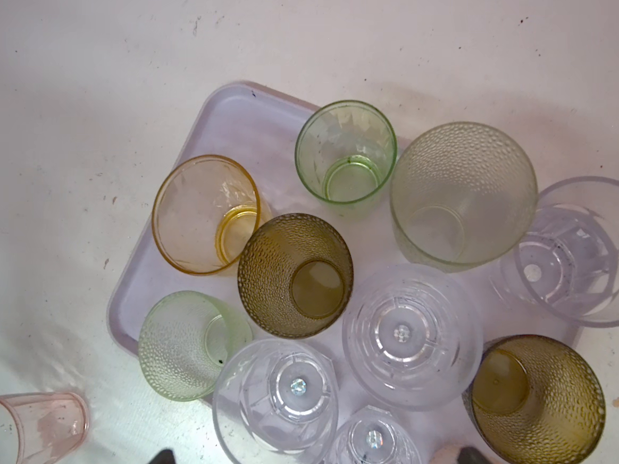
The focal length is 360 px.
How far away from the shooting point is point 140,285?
36.2 centimetres

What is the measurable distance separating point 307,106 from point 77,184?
0.873ft

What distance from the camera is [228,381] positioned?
9.40 inches

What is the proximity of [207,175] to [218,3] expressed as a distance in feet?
0.754

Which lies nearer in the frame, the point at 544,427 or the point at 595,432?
the point at 595,432

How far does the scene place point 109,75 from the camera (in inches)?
16.92

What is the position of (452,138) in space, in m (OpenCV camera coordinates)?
(0.085, -0.051, 0.215)

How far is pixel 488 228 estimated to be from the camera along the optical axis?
20.5 cm

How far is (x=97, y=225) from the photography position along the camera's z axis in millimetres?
389

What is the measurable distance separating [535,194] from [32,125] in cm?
52.0

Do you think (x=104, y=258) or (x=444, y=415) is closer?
(x=444, y=415)

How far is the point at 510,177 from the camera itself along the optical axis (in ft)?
0.677

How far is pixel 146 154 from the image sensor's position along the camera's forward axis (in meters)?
0.396

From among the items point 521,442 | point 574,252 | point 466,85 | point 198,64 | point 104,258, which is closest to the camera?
point 521,442

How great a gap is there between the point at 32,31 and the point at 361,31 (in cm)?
40.8

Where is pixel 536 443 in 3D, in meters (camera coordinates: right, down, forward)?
(0.150, 0.131, 0.223)

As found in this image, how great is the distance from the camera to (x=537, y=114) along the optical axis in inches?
12.86
